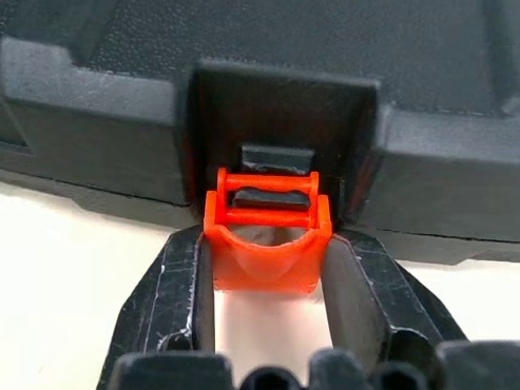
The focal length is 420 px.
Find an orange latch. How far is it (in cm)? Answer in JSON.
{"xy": [248, 267], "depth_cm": 10.2}
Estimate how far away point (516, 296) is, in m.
0.118
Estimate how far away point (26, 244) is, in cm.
12.6
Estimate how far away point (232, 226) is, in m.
0.102
